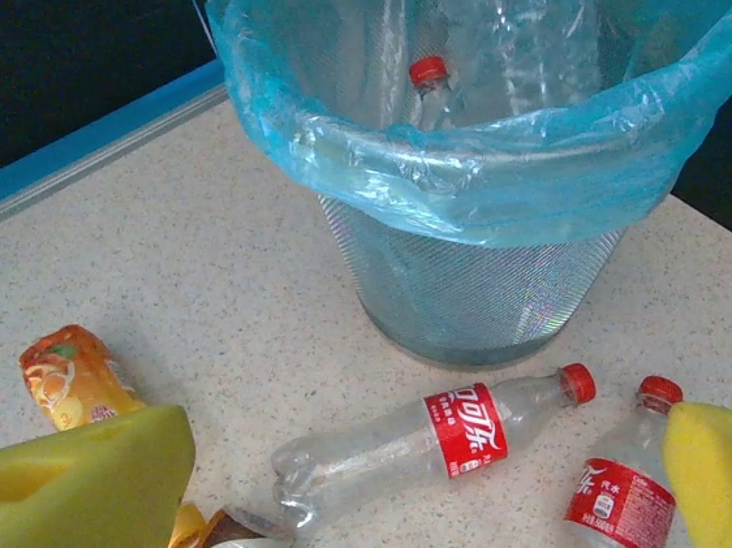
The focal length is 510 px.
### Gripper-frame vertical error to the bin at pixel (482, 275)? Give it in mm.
You'd move 68 millimetres down.

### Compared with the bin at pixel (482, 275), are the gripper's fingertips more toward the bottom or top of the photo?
The gripper's fingertips are nearer the bottom of the photo than the bin at pixel (482, 275).

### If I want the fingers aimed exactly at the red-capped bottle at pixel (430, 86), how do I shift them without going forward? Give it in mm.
Right by 6 millimetres / up by 1 millimetre.

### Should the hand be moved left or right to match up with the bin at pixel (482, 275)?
Right.

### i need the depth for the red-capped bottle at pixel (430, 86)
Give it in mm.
415 millimetres.

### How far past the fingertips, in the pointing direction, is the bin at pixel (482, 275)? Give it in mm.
174 millimetres.

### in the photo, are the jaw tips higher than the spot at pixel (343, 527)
Yes.

